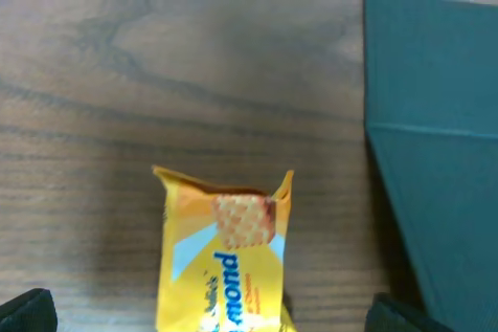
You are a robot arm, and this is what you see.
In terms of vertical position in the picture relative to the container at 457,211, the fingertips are further down.
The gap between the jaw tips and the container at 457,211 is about 12.7 centimeters.
